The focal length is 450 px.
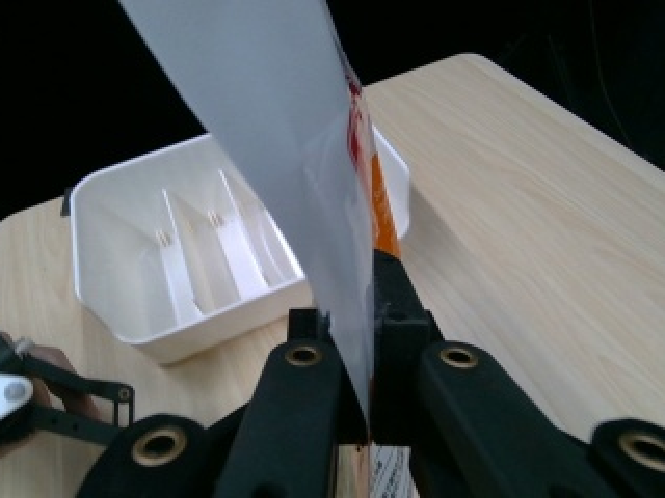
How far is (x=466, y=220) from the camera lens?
401 millimetres

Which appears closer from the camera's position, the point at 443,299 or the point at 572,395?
the point at 572,395

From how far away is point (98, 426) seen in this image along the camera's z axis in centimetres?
21.0

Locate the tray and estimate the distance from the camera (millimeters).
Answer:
[119, 239], 371 millimeters

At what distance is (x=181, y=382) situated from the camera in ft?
1.073

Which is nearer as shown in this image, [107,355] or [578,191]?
[107,355]

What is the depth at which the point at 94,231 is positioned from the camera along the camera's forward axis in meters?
0.339

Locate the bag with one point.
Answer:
[285,146]

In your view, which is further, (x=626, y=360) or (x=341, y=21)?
(x=341, y=21)

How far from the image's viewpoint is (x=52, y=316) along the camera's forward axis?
1.232 ft

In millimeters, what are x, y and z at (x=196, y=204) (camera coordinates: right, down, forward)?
(-121, -40, 396)

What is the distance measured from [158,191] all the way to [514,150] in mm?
338

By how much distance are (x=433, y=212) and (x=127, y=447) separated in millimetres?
379

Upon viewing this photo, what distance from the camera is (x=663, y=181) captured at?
40.7 centimetres

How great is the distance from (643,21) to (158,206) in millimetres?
1258

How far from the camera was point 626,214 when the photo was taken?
1.272 ft

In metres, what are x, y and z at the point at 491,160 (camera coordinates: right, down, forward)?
(0.154, -0.086, 0.446)

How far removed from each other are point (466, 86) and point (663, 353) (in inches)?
13.68

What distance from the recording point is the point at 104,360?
1.131 ft
